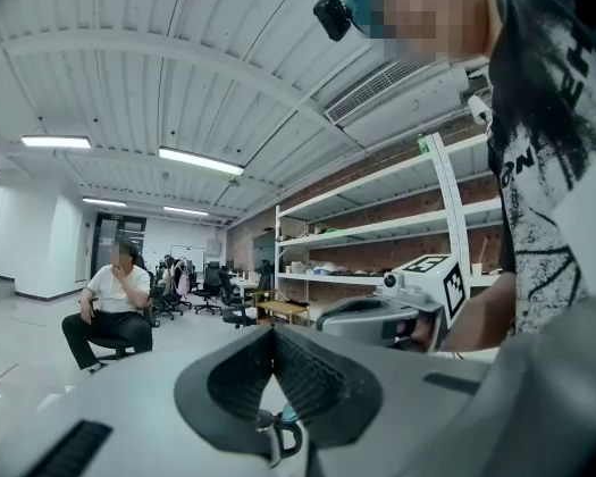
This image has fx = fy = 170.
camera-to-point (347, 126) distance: 168 cm.
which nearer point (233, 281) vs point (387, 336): Point (387, 336).
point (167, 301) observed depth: 266 cm.
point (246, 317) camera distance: 195 cm.
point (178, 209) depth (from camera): 378 cm.
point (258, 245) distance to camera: 339 cm.
